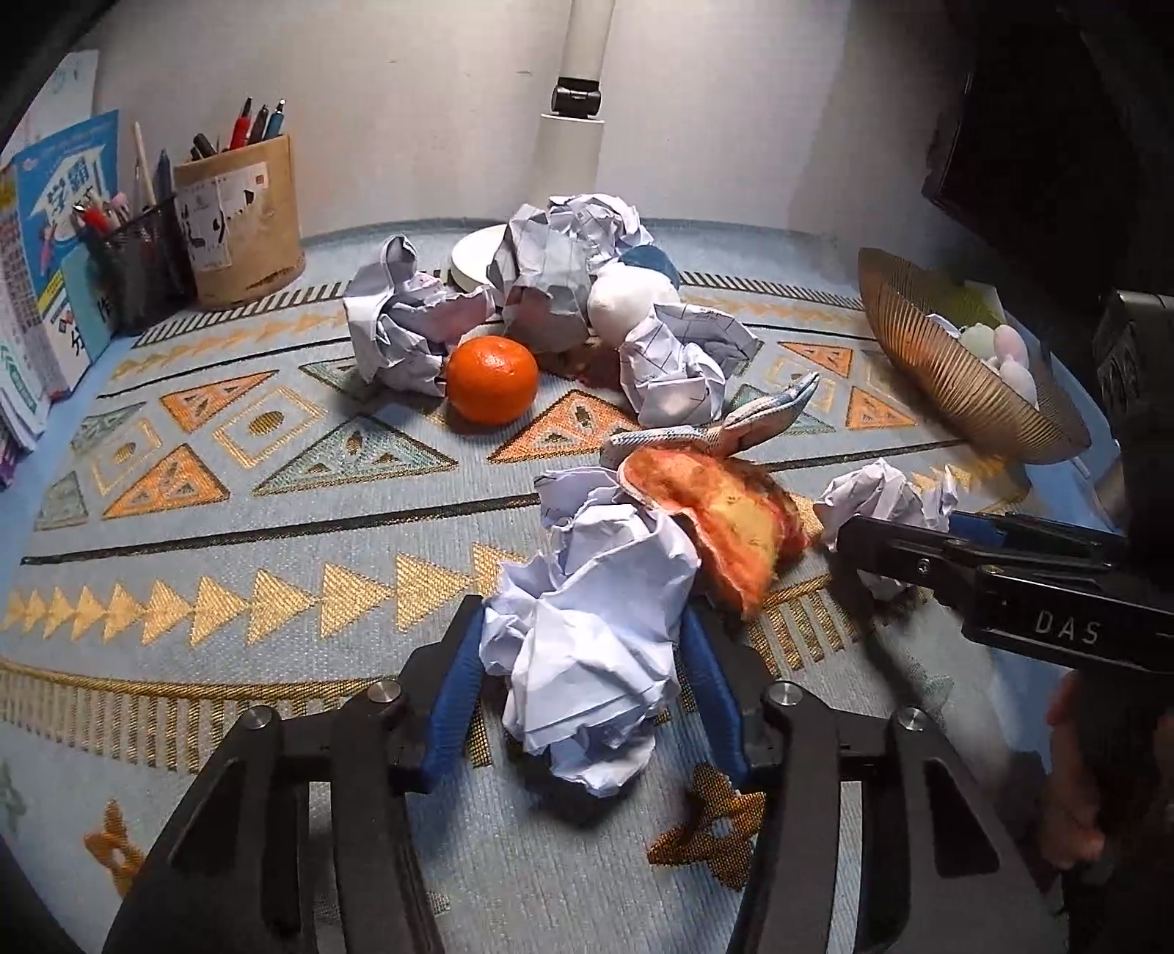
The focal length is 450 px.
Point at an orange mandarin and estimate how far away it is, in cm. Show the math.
Pixel: (492, 380)
Edges: (446, 381), (538, 381)
Size in the image = 538 − 446 = 92 px
Actual size ≈ 3.7 cm
Depth = focal length × actual size / size in the image = 450 × 3.7 / 92 = 18.1 cm
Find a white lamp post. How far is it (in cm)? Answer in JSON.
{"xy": [577, 111], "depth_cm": 22.8}
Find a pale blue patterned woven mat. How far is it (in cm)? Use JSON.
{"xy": [221, 529], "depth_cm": 13.4}
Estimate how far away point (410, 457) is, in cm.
17.0
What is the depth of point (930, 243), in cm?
43.0
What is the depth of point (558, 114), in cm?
23.5
